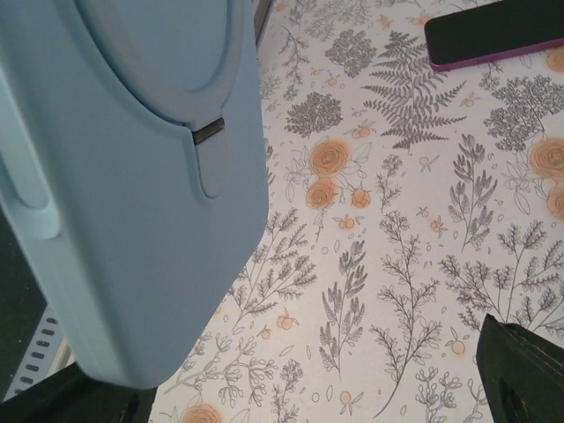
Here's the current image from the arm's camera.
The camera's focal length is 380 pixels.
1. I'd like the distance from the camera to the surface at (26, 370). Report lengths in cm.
38.8 cm
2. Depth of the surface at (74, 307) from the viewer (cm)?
6.7 cm
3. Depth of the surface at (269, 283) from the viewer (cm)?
33.5 cm
